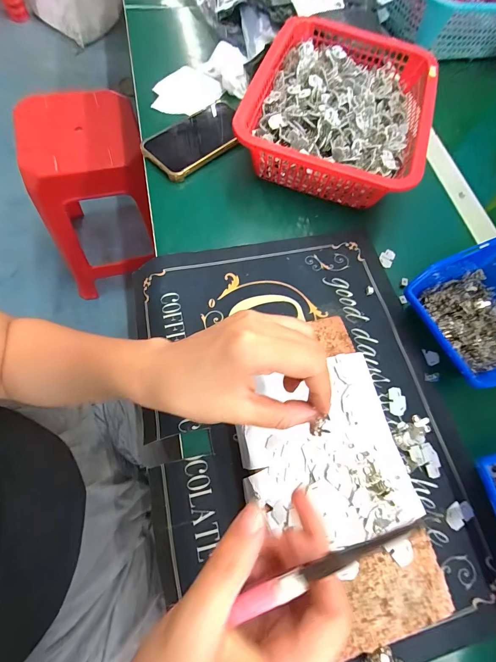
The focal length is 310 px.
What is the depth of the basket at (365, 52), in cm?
40.9
